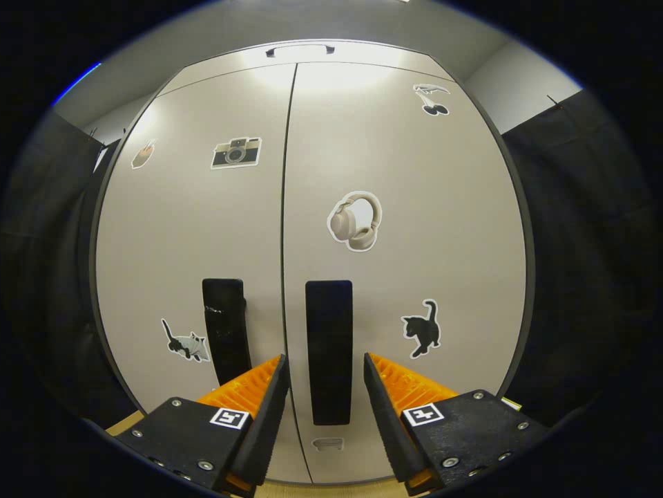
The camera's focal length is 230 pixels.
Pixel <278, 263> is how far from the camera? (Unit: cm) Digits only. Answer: 16.5
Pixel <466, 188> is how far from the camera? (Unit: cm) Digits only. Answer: 18.6
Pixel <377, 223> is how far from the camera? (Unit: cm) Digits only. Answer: 17.4
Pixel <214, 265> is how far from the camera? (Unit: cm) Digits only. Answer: 16.2
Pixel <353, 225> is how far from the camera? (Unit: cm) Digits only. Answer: 17.2
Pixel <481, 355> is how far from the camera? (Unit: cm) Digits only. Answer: 16.4
